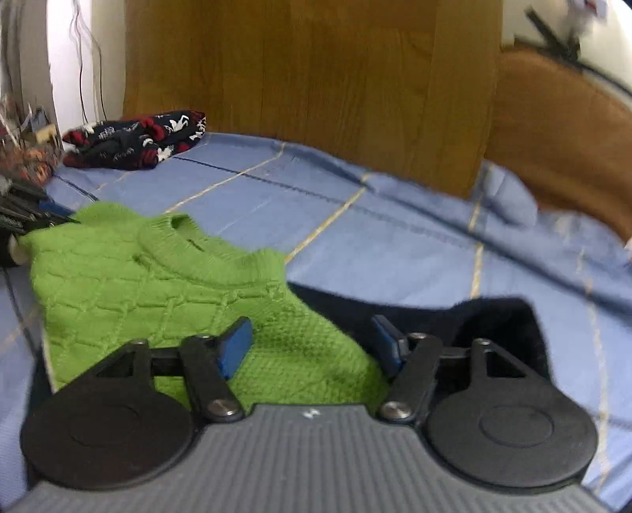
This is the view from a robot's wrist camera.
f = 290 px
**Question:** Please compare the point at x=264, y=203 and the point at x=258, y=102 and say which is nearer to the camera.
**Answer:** Looks like the point at x=264, y=203.

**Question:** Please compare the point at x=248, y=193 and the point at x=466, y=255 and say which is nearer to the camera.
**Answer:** Looks like the point at x=466, y=255.

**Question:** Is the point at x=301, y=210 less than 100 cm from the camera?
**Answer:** yes

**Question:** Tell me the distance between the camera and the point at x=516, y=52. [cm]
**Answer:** Estimated at 30.5 cm.

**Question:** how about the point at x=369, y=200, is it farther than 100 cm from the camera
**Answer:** no

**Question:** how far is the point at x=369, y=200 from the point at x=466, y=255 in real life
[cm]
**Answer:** approx 19.2 cm

